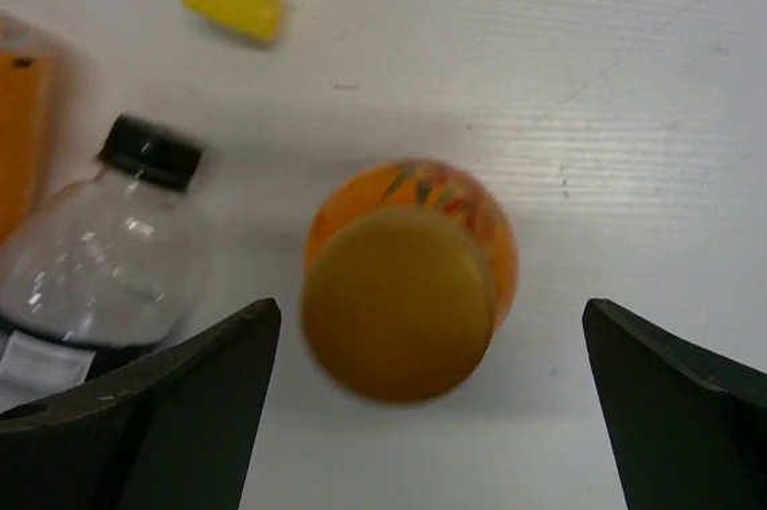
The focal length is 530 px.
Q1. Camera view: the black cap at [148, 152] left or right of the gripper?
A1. left

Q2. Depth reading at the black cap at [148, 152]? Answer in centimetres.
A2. 17.9 cm

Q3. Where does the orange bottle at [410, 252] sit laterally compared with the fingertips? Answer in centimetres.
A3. 0.3 cm left

